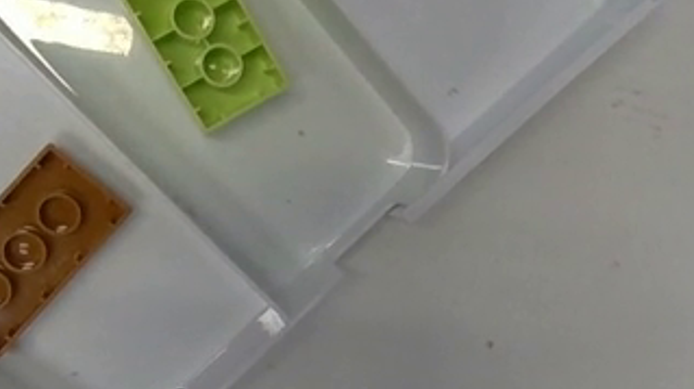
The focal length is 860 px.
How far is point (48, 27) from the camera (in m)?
0.265
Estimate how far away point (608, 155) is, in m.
0.347
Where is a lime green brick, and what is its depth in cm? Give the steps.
Position in the image: (190, 11)
Edge pixels: (164, 64), (246, 16)
Apparent size = sqrt((246 - 164)^2 + (64 - 16)^2) = 95 px
Real size: about 3.0 cm
Distance = focal length * real size / apparent size = 860 * 3.0 / 95 = 27.2 cm
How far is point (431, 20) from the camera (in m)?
0.309
